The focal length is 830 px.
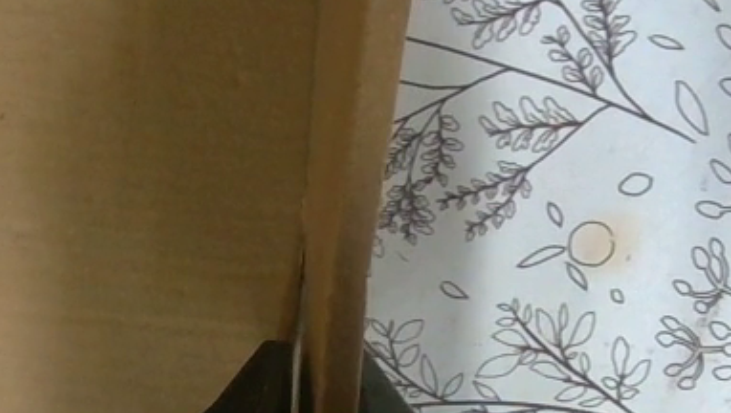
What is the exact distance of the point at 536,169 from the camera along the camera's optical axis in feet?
0.52

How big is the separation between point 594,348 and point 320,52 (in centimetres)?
7.8

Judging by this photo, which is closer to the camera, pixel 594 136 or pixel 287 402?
pixel 287 402

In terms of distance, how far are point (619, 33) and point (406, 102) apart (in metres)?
0.04

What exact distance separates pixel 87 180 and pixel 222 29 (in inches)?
1.40

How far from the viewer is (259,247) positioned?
0.15 meters

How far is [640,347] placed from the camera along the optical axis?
0.16 m

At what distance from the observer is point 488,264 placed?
0.16 metres

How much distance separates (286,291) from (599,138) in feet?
0.21

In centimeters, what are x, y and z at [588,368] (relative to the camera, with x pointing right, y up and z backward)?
(4.4, -3.2, -16.4)

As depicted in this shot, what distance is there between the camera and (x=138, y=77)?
0.14 metres

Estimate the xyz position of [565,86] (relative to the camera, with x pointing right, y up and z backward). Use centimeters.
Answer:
(3.6, 2.2, -15.6)

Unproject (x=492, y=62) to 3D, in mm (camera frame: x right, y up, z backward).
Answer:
(23, 26, -153)

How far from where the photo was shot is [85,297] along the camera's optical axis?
0.15 metres

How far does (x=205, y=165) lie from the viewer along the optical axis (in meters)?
0.15

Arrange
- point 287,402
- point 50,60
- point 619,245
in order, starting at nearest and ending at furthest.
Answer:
point 287,402, point 50,60, point 619,245

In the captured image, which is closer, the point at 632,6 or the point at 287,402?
the point at 287,402

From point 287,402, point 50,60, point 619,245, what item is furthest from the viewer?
point 619,245

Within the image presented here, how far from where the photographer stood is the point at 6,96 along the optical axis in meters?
0.14

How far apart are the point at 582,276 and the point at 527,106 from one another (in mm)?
34

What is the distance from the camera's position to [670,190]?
0.528 ft
